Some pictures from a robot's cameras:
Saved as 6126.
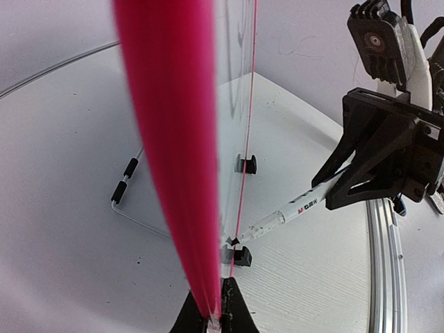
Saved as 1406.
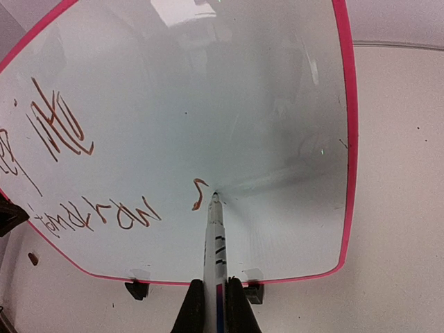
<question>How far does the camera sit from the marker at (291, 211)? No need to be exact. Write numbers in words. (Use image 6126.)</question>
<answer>one hundred thirty-one millimetres</answer>
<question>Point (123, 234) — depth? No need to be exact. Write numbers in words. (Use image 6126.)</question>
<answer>two hundred thirty-seven millimetres</answer>
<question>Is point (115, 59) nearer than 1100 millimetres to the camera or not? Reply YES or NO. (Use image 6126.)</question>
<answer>YES</answer>
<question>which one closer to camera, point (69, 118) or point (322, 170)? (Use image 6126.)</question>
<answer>point (322, 170)</answer>
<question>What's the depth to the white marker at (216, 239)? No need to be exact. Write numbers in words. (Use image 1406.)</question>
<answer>one hundred seventeen millimetres</answer>
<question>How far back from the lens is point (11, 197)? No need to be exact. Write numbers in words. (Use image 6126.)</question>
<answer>two hundred three millimetres</answer>
